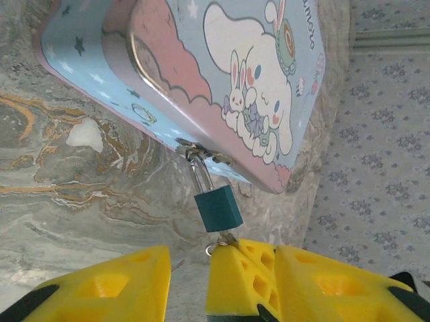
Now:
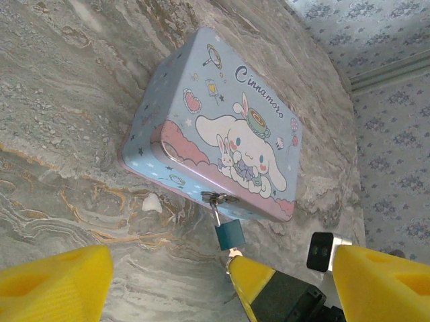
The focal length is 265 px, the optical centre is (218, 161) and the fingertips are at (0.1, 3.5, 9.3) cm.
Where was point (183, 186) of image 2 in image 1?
[151, 123]
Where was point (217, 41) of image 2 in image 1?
out of view
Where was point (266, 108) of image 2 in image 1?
[301, 27]
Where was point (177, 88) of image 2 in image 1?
out of view
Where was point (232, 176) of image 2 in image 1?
[238, 129]
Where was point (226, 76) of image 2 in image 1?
out of view
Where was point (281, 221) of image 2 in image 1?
[273, 192]
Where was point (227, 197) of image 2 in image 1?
[218, 157]
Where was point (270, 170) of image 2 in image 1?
[281, 124]
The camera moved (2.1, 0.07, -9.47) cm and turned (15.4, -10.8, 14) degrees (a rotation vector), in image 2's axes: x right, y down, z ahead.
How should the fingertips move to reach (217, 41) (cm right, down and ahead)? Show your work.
Same point in image 1: out of view, so can't triangulate
Depth ≈ 23.5 cm
Right of the camera = (x − centre x) × depth ÷ focal length = (217 − 218) × 23.5 ÷ 265 = -0.1 cm
Down from the camera = (y − centre y) × depth ÷ focal length = (41 − 161) × 23.5 ÷ 265 = -10.6 cm
Offset = (right, down, depth) − fingertips = (-0.1, -10.6, 23.5) − (0.1, 3.5, 9.3) = (-0.2, -14.1, 14.2) cm
Would the fingertips close on that exact spot? no
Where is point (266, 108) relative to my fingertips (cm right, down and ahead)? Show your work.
Same point in image 1: (301, 27)
Lens distortion: small
Without the rotation = (301, 27) rotated by (-15.4, 10.8, -14) degrees = (321, 81)
Shift in x = 321 − 266 = 55 px
Pixels from centre = 321 − 218 = 103 px
Depth = (focal length × move right − pixels from centre × move ahead) ÷ shift = (265 × 2.1 − 103 × (-9.47)) ÷ 55 = (556.5 − (-975.41)) ÷ 55 = 1531.91 ÷ 55 = 27.9 cm
Right of the camera = (x − centre x) × depth ÷ focal length = (266 − 218) × 27.9 ÷ 265 = 5.1 cm
Down from the camera = (y − centre y) × depth ÷ focal length = (108 − 161) × 27.9 ÷ 265 = -5.6 cm
Offset = (right, down, depth) − fingertips = (5.1, -5.6, 27.9) − (0.1, 3.5, 9.3) = (5.0, -9.1, 18.6) cm
Would the fingertips close on that exact spot? no
